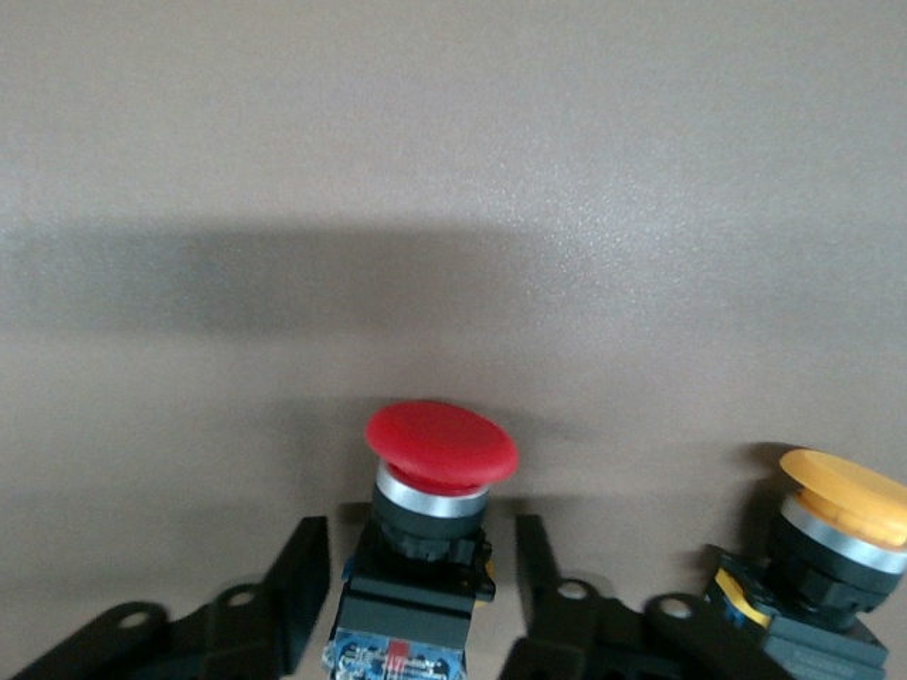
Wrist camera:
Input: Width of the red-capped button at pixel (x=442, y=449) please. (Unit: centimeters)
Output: Around 3.7cm.
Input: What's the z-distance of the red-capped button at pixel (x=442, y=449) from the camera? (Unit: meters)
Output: Around 0.128m.
